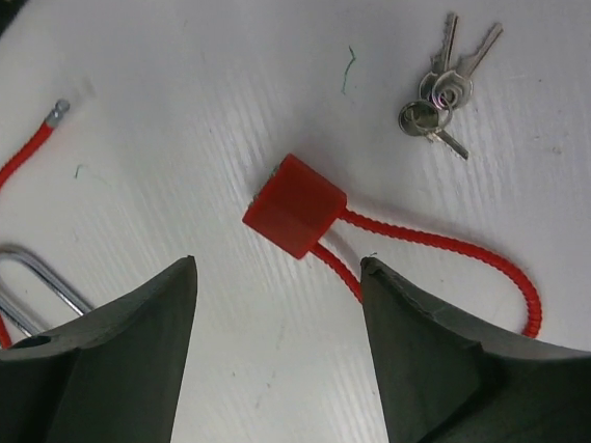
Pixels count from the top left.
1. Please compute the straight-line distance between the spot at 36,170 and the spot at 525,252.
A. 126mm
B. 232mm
B.
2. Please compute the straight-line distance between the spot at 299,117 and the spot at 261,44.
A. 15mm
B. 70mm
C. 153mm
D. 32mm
D.
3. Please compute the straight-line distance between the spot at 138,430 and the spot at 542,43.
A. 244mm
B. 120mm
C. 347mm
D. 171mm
D.
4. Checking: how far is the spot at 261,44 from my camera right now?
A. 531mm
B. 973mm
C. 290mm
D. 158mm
D.
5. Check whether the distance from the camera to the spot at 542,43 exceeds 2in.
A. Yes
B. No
A.
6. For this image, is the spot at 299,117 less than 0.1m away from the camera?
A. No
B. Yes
A.
